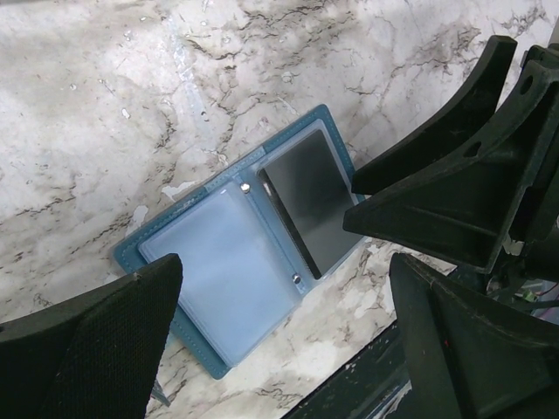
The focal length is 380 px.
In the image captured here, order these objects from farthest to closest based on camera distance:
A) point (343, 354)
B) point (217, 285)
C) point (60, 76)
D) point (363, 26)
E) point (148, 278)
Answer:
point (343, 354), point (363, 26), point (217, 285), point (60, 76), point (148, 278)

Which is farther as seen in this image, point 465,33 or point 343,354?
point 465,33

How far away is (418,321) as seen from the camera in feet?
0.364

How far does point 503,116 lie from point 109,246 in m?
0.194

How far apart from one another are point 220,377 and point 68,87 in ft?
0.569

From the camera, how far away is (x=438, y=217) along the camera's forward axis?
19.7 centimetres

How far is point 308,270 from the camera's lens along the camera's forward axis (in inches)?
9.75

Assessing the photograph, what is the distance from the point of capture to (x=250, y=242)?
0.733 feet

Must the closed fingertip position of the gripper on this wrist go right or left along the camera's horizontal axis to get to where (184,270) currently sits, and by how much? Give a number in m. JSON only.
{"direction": "left", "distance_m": 0.052}

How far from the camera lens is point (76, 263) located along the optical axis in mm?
184

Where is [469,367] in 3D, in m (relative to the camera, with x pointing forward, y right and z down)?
(0.078, 0.041, 0.034)

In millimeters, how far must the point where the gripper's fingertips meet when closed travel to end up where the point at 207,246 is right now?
73

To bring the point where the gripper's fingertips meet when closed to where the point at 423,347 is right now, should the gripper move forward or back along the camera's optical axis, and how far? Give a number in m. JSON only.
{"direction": "back", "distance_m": 0.041}

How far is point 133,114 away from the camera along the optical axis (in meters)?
0.191

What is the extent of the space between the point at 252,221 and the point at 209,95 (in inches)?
2.92

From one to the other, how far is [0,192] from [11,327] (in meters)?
0.112

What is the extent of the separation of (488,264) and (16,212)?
22.3cm

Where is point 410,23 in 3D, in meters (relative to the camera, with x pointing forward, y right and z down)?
(0.292, 0.103, -0.147)

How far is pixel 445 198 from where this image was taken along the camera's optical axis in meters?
0.190

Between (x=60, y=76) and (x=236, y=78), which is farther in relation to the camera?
(x=236, y=78)

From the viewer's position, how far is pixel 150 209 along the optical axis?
200 millimetres

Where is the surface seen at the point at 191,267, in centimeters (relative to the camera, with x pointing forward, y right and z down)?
(20.5, -4.6, 3.1)

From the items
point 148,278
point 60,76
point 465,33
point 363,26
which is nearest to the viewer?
point 148,278

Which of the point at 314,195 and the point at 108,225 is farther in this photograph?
the point at 314,195

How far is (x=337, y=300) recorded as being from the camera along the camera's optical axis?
0.918 ft

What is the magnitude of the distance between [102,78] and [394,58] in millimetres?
208

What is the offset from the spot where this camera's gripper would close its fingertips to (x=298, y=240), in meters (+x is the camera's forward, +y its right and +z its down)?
(0.092, 0.010, -0.001)
